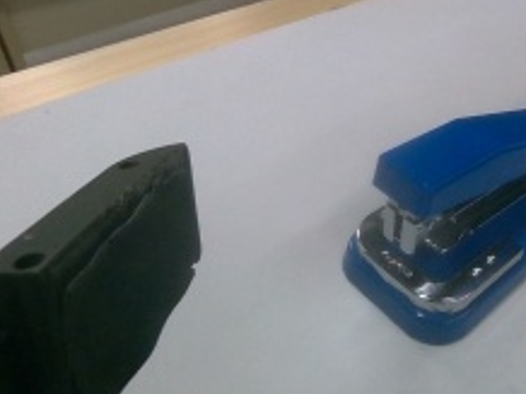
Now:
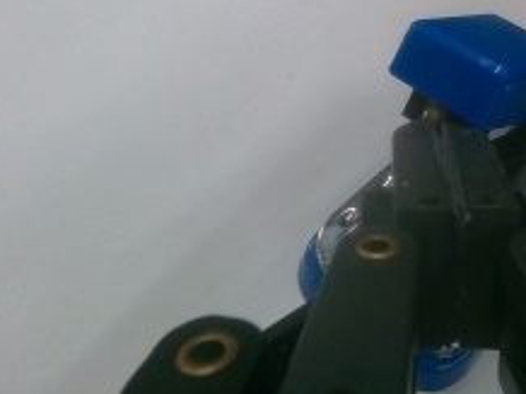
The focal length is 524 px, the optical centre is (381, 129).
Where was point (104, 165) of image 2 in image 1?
[208, 186]
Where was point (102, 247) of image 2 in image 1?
[202, 237]
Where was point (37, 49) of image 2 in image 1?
[168, 112]
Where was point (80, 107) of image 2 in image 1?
[195, 149]
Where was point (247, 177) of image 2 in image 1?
[308, 199]
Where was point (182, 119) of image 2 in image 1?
[265, 160]
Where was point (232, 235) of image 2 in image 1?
[294, 236]
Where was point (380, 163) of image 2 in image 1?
hidden
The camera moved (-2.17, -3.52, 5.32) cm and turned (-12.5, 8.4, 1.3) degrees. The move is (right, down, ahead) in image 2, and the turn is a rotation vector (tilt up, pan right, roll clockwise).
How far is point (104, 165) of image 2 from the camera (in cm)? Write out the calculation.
In image 1: (208, 186)
Lens distortion: small
Without the rotation = (208, 186) rotated by (12.5, -8.4, -1.3) degrees = (118, 76)
Parallax in y = 76 - 165 = -89 px
Pixels from centre = 76 - 129 = -53 px
Depth = (focal length * move down - pixels from centre * move ahead) / parallax = (524 * (-3.52) - (-53) * 5.32) / (-89) = (-1844.48 - (-281.96)) / (-89) = -1562.52 / (-89) = 17.6 cm
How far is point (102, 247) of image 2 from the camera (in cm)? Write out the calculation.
In image 1: (202, 237)
Lens distortion: small
Without the rotation = (202, 237) rotated by (12.5, -8.4, -1.3) degrees = (117, 129)
Parallax in y = 129 - 247 = -118 px
Pixels from centre = 129 - 129 = 0 px
Depth = (focal length * move down - pixels from centre * move ahead) / parallax = (524 * (-3.52) - 0 * 5.32) / (-118) = (-1844.48 - 0) / (-118) = -1844.48 / (-118) = 15.6 cm
